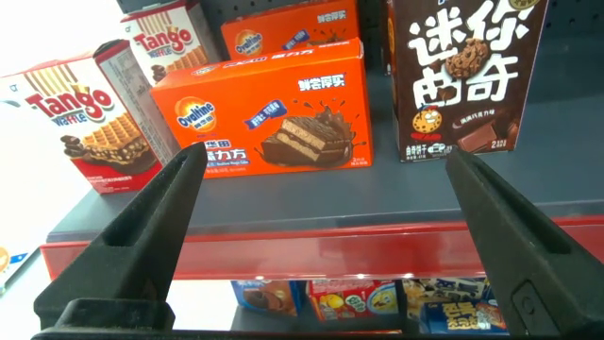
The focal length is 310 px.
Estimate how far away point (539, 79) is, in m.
0.323
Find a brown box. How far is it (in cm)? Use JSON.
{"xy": [464, 43], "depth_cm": 20.3}
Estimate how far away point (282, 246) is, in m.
0.241
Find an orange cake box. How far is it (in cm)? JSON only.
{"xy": [274, 108], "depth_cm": 25.3}
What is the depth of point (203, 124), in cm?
27.1
